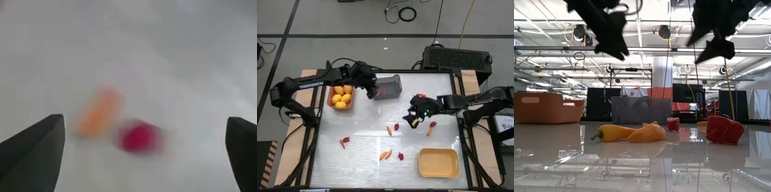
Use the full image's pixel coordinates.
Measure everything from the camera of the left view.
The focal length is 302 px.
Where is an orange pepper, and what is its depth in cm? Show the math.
Pixel: (98, 112)
Edge pixels: (85, 138), (117, 89)
Size in pixels = √((117 - 85)² + (138 - 89)²) = 59 px
Physical size ≈ 5.8 cm
Distance = focal length · physical size / size in pixels = 302 · 5.8 / 59 = 29.7 cm
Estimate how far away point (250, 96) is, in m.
0.258
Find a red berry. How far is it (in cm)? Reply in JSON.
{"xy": [138, 137], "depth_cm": 25.6}
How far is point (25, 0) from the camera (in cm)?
39.4
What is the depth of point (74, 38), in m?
0.344
